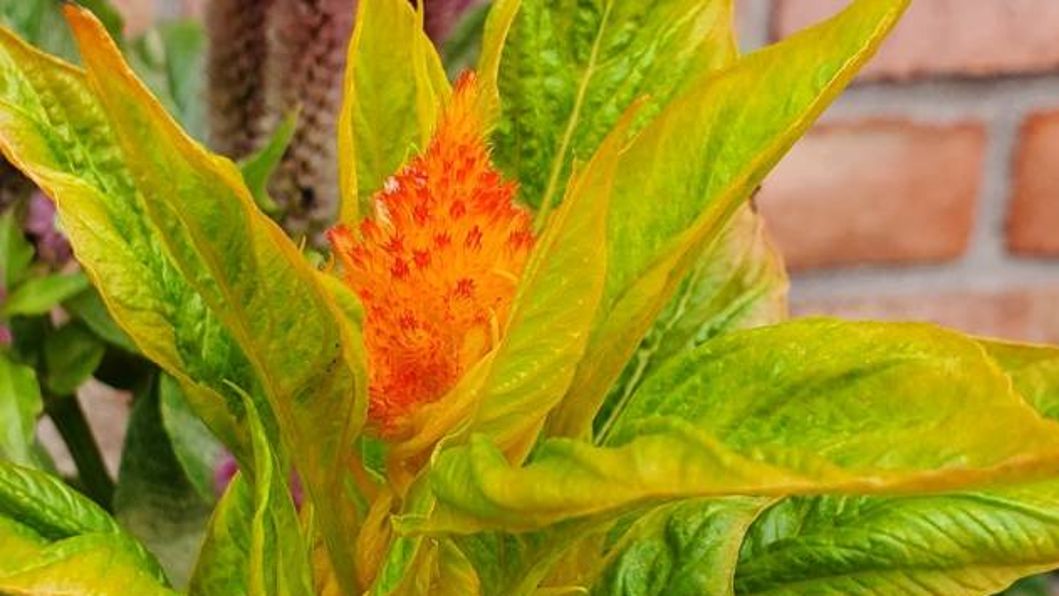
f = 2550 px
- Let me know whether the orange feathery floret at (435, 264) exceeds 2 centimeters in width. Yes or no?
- Yes.
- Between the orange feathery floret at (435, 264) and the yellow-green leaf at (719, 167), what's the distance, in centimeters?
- 5.1 centimeters.
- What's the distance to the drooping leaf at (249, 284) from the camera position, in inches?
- 16.2 inches.
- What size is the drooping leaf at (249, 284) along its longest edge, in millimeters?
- 104 millimeters.
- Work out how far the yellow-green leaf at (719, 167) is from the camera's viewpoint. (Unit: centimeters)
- 42.1 centimeters.
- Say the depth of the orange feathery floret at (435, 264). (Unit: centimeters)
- 41.0 centimeters.
